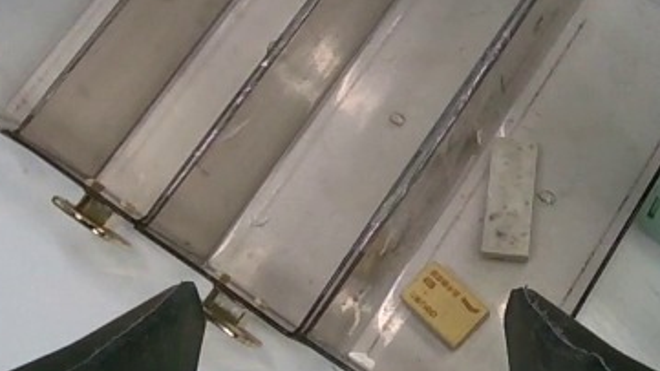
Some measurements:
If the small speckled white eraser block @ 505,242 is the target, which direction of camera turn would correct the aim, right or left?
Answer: right
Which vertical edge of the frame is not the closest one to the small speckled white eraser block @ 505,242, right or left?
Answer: left
